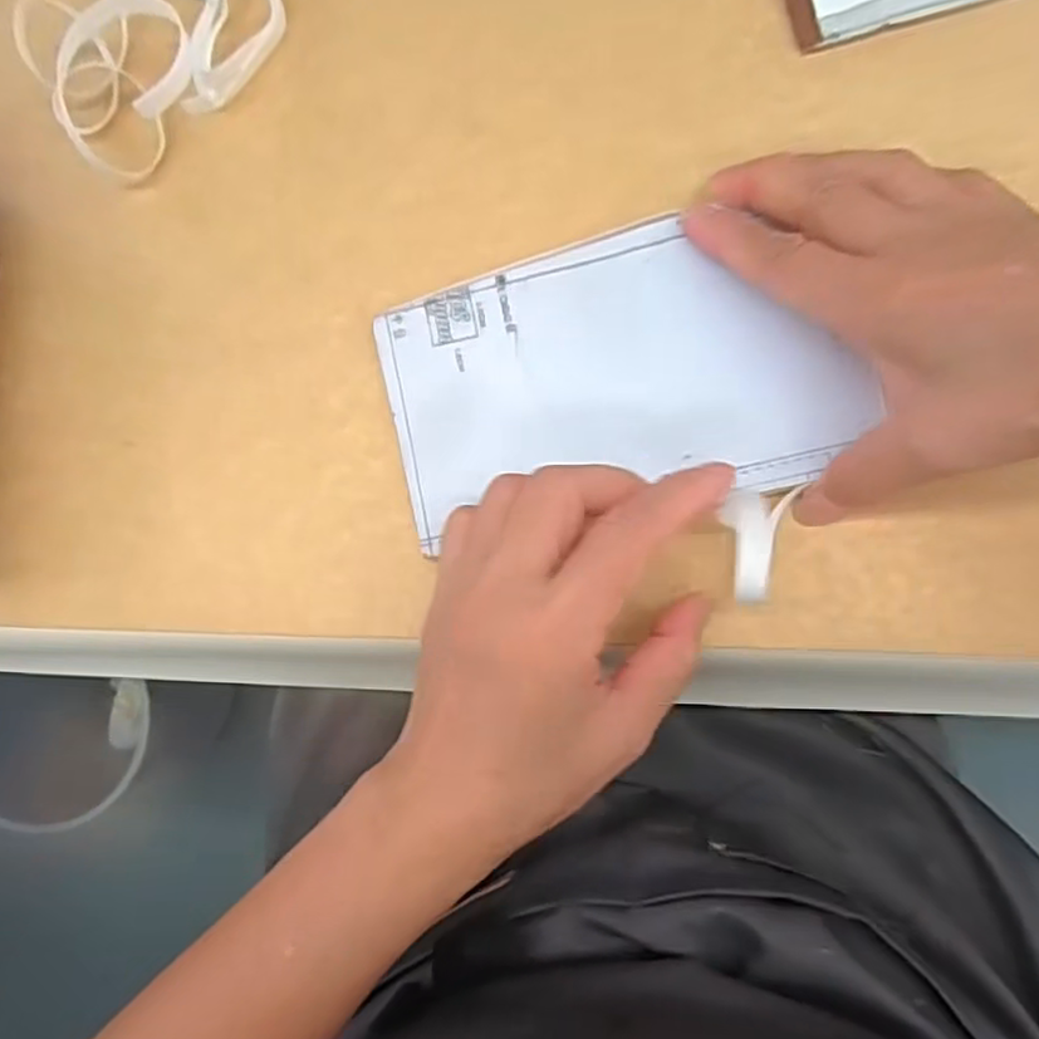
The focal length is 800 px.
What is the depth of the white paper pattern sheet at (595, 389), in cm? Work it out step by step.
Edge pixels: (401, 466), (863, 363)
Physical span ≈ 18.4 cm
Apparent span = √((863 − 401)² + (466 − 363)²) = 473 px
Distance = focal length × physical span / apparent span = 800 × 18.4 / 473 = 31.1 cm
